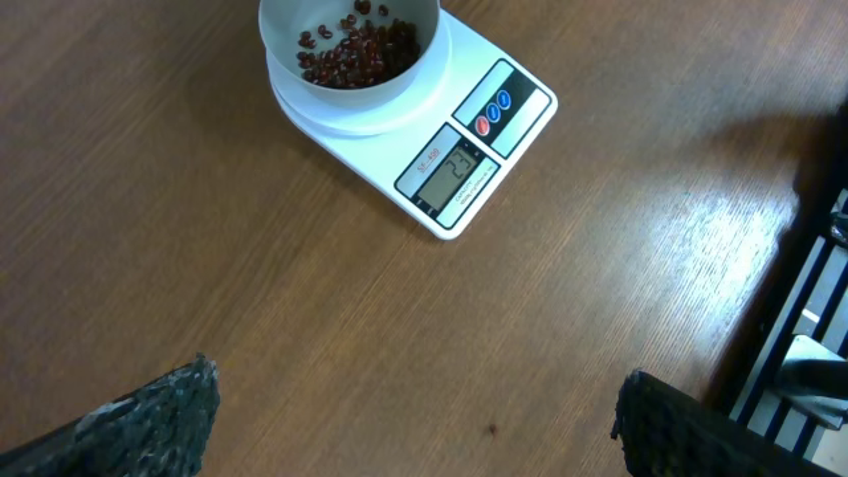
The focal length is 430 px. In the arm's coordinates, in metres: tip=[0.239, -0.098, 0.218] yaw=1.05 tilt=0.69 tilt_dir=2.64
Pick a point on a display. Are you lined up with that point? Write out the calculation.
Display: at (457, 166)
Where the gripper would land if lowered straight down: (426, 355)
Gap right in the picture ≈ 0.023 m
Gap up in the picture ≈ 0.142 m
Picture right, in the arm's axes = (cos(yaw), sin(yaw)) = (cos(1.05), sin(1.05)) = (0.498, 0.867)
Picture up, in the arm's axes = (-sin(yaw), cos(yaw)) = (-0.867, 0.498)
Move = gap right * picture right + gap up * picture up = 0.023 * (0.498, 0.867) + 0.142 * (-0.867, 0.498) = (-0.112, 0.091) m
Goal = tip + move = (0.239, -0.098) + (-0.112, 0.091) = (0.127, -0.007) m
Length of the move = sqrt((-0.112)^2 + 0.091^2) = 0.144 m
Lined up (within 0.02 m)? 0.144 >= 0.02, so no
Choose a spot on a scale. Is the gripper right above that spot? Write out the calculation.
Scale: at (433, 145)
Where the gripper would land if lowered straight down: (426, 355)
Gap right in the picture ≈ 0.004 m
Gap up in the picture ≈ 0.158 m
Picture right, in the arm's axes = (cos(yaw), sin(yaw)) = (cos(1.05), sin(1.05)) = (0.498, 0.867)
Picture up, in the arm's axes = (-sin(yaw), cos(yaw)) = (-0.867, 0.498)
Move = gap right * picture right + gap up * picture up = 0.004 * (0.498, 0.867) + 0.158 * (-0.867, 0.498) = (-0.135, 0.082) m
Goal = tip + move = (0.239, -0.098) + (-0.135, 0.082) = (0.104, -0.016) m
Length of the move = sqrt((-0.135)^2 + 0.082^2) = 0.158 m
Lined up (within 0.02 m)? 0.158 >= 0.02, so no
